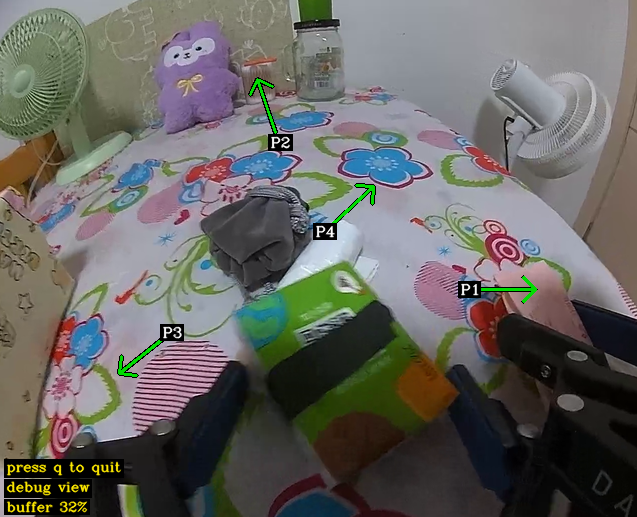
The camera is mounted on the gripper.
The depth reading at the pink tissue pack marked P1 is 110 mm.
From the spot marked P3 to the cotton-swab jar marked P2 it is 493 mm.
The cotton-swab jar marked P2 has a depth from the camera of 461 mm.
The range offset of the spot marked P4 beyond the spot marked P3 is 102 mm.
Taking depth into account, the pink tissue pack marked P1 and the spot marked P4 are 150 mm apart.
